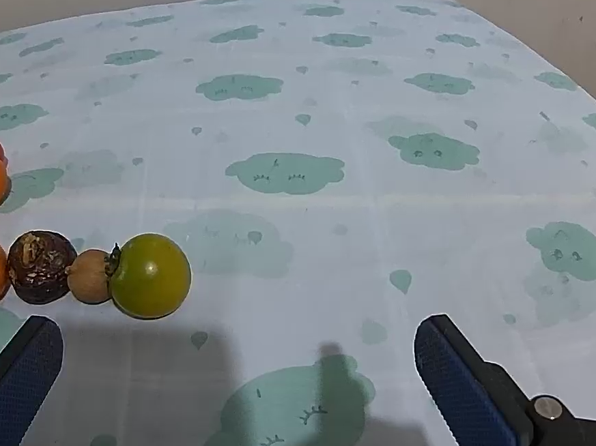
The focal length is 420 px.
**Set the gripper width for the green tomato at <152, 277>: how wide is it? Reply in plain English.**
The green tomato at <152, 277> is roughly 3.3 cm across.

**Where along the depth axis is the green tomato at <152, 277>, counting from the camera? Reply in plain English.**
The distance from the camera to the green tomato at <152, 277> is 16.5 cm.

